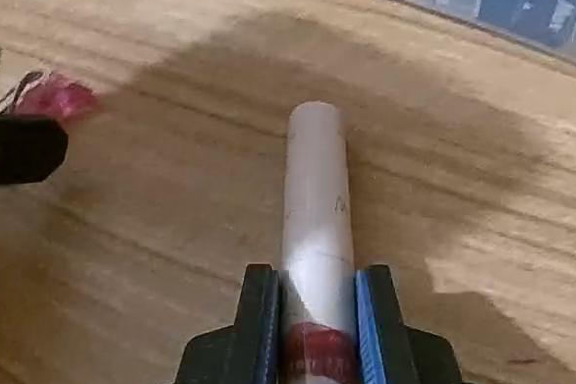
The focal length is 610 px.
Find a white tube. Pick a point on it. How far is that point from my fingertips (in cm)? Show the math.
Where the fingertips would meet: at (313, 303), depth ≈ 12.9 cm
White tube: at (317, 382), depth ≈ 10.0 cm
Forward = object depth - fingertip depth = 10.0 - 12.9 = -2.9 cm
Right of the fingertips ≈ 0.0 cm
Down from the fingertips ≈ 0.6 cm
Straight-line distance = sqrt(forward^2 + right^2 + down^2) = sqrt((-2.9)^2 + 0.0^2 + 0.6^2) = 3.0 cm
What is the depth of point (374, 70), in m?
0.188
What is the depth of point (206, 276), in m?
0.145
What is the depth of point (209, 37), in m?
0.200
